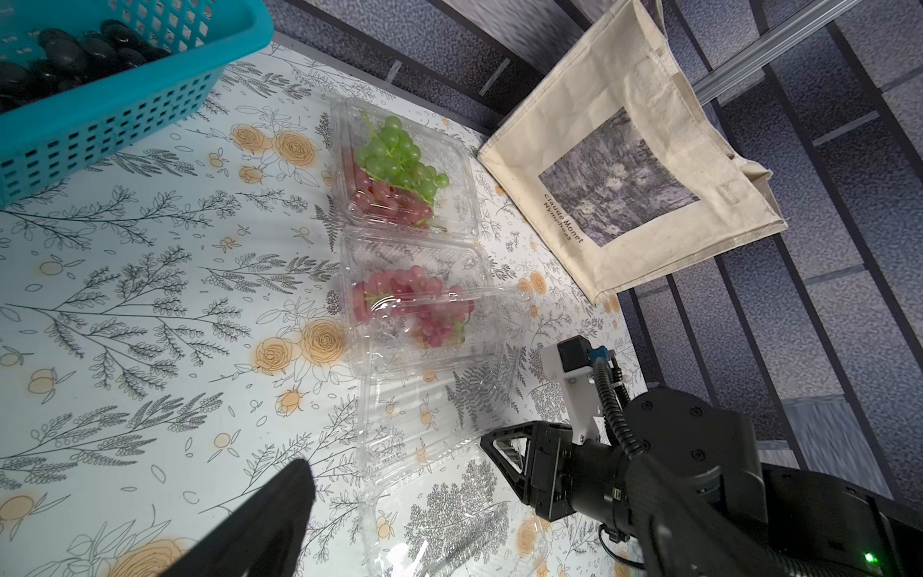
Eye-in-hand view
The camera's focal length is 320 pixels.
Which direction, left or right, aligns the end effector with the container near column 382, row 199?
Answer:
Left
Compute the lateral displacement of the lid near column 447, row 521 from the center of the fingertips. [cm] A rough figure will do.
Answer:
2cm to the left
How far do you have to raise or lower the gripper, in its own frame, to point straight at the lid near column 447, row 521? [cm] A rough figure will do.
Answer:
25cm down
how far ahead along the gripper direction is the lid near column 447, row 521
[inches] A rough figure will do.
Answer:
Approximately 5in
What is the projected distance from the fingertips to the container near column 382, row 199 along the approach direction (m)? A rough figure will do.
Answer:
Approximately 0.28m
